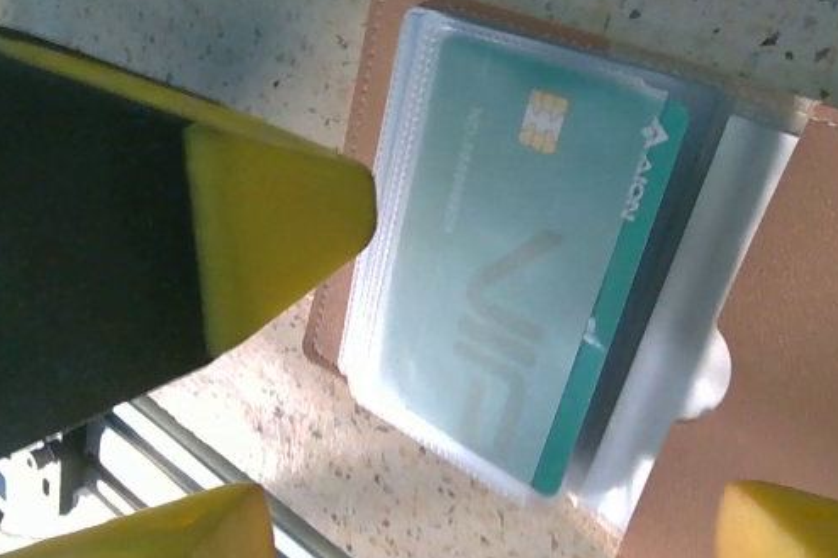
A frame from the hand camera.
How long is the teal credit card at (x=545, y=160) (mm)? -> Approx. 89 millimetres
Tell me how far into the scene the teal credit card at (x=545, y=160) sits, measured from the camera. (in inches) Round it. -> Approx. 5 inches
